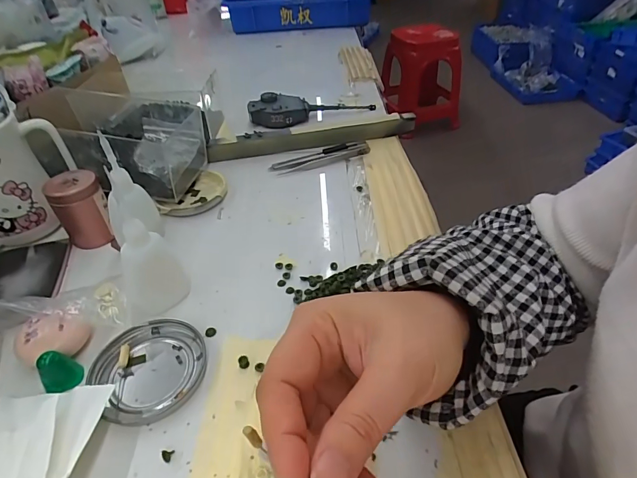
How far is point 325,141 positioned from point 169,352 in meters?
0.33

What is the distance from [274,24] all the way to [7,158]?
0.79 metres

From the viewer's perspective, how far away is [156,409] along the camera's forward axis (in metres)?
0.27

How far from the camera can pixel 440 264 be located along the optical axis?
20.0 centimetres

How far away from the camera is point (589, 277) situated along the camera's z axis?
0.946 ft

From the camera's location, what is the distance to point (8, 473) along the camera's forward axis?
0.24 meters

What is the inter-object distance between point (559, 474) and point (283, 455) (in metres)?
0.30

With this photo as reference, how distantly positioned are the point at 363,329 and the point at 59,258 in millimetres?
333

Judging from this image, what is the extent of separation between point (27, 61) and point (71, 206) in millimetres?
264

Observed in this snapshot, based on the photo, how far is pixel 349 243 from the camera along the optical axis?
0.39 metres

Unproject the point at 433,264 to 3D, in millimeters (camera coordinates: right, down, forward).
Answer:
(58, 13, 200)

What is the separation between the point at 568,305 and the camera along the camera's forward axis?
27.3 cm

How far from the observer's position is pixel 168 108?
0.46 meters

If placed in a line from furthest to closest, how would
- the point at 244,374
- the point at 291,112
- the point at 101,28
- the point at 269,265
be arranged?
the point at 101,28, the point at 291,112, the point at 269,265, the point at 244,374

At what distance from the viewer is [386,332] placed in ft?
0.58

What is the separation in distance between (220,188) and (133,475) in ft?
0.98

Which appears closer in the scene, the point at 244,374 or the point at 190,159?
the point at 244,374

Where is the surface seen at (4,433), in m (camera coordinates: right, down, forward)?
(-0.199, 0.123, 0.259)

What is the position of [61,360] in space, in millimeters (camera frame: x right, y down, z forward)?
(-178, 85, 282)

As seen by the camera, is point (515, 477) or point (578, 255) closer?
point (515, 477)

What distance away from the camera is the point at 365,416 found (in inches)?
5.91

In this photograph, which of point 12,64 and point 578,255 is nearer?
point 578,255

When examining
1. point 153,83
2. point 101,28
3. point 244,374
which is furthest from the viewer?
point 153,83
